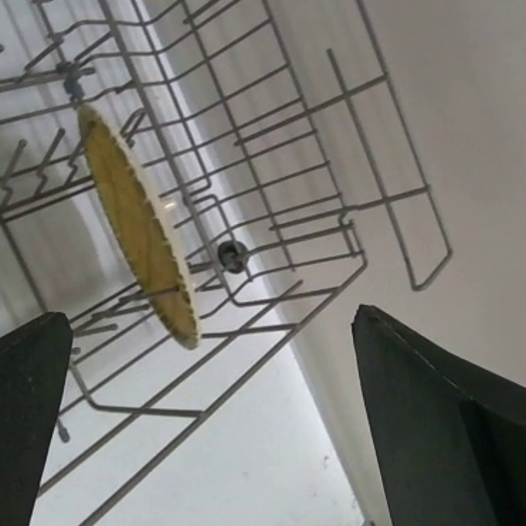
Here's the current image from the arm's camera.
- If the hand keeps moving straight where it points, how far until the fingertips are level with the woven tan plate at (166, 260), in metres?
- Still 0.116 metres.
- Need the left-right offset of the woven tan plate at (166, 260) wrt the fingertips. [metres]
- Should be 0.030 metres to the left.
